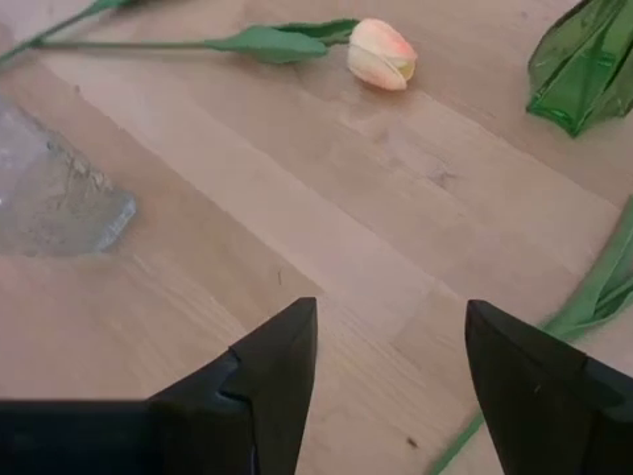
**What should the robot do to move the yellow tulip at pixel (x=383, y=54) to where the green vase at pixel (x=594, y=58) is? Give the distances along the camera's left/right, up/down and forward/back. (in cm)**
right 10.4, down 2.1, back 4.4

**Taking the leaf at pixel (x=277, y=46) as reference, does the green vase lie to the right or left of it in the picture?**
right

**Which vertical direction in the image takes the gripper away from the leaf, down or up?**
down

